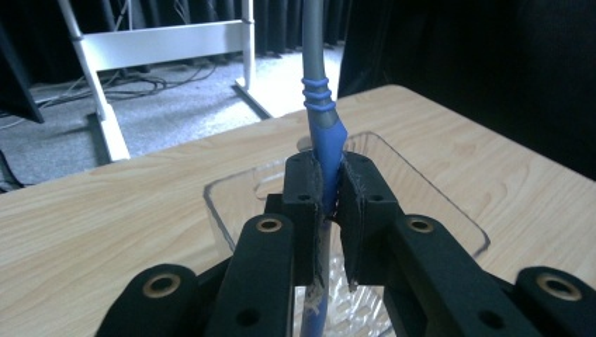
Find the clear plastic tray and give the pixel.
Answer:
[423, 190]

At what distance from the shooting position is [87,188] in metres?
0.292

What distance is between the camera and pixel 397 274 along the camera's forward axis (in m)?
0.072

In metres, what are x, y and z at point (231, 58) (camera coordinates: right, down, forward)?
(-0.454, -0.766, 2.115)

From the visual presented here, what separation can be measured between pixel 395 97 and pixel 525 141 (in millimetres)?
907

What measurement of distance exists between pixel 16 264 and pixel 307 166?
0.260 meters

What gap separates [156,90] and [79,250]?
64.70 inches

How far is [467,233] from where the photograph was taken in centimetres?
15.1

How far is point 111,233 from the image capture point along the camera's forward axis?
25.4 cm

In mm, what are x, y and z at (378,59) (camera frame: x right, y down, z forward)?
(360, -474, 1326)

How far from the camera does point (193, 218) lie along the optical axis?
0.274 meters

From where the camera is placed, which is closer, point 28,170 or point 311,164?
point 311,164

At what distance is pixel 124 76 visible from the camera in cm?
172.6

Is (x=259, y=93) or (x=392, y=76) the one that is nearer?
(x=392, y=76)

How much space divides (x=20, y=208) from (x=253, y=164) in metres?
0.213

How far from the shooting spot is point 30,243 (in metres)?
0.241

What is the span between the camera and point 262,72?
1.996m

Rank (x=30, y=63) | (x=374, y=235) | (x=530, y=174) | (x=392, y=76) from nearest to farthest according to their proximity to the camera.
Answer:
(x=374, y=235) < (x=530, y=174) < (x=392, y=76) < (x=30, y=63)
